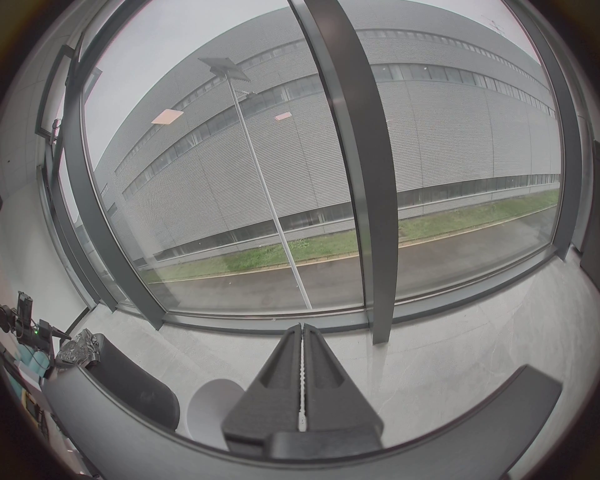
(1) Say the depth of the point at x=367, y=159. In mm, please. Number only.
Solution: 268
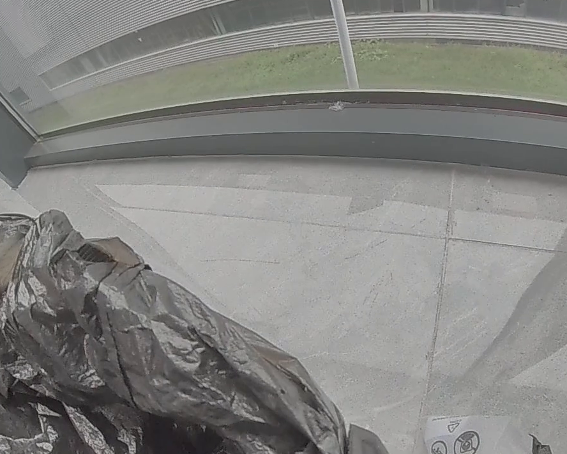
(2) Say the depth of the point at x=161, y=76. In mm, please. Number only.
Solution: 568
